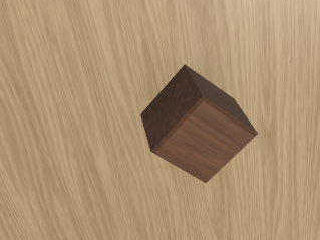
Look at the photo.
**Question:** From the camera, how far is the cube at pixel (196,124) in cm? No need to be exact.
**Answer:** 20 centimetres or so.

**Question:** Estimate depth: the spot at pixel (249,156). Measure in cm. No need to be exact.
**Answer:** Around 27 centimetres.

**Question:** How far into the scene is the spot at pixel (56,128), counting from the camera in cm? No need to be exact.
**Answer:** 23 centimetres, roughly.

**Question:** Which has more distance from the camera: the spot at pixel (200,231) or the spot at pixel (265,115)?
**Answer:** The farther one is the spot at pixel (200,231).

